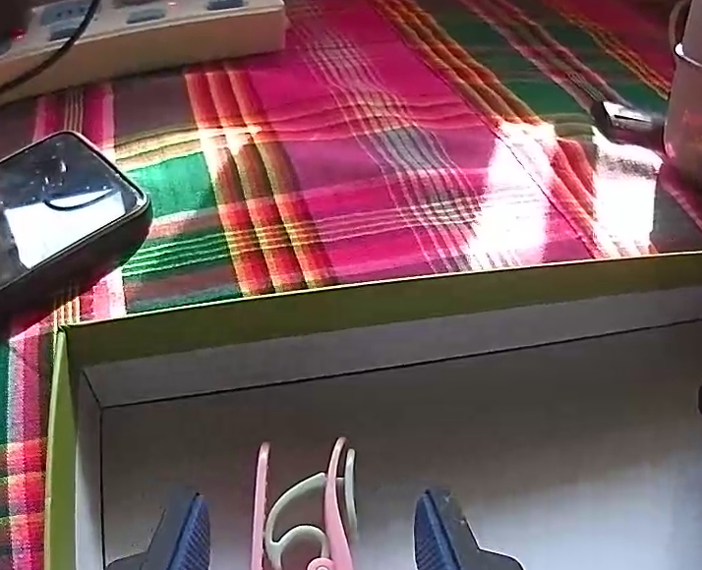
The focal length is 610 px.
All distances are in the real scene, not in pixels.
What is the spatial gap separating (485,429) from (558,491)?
2.6 cm

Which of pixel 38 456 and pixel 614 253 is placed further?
pixel 614 253

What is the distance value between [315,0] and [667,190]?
0.795 feet

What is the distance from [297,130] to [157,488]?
0.530ft

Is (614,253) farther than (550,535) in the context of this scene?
Yes

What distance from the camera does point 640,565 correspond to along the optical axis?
133 millimetres

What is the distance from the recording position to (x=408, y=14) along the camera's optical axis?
35.5 cm

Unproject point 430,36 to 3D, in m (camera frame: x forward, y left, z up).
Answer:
(0.332, -0.047, 0.145)

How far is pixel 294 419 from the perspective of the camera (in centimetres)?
15.4

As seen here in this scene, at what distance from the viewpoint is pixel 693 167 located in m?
0.24

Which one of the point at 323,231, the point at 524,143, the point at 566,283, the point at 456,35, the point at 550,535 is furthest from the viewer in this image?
the point at 456,35

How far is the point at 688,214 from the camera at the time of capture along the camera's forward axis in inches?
9.40

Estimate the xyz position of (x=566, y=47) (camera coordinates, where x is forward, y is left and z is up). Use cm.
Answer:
(34.7, -13.7, 15.2)

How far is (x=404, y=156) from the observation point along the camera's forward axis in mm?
238

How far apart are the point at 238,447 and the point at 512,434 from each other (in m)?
0.07

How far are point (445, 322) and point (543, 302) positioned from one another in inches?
1.14

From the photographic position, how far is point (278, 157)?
0.758 feet

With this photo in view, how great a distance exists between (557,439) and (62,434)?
0.13 meters

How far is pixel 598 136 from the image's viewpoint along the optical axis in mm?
272

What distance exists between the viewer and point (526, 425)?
15.8cm

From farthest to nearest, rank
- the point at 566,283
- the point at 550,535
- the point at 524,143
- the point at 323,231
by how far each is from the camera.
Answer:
the point at 524,143 → the point at 323,231 → the point at 566,283 → the point at 550,535

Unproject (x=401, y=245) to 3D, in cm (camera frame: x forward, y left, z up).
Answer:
(20.3, -1.7, 1.3)

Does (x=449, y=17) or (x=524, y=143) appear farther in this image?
(x=449, y=17)
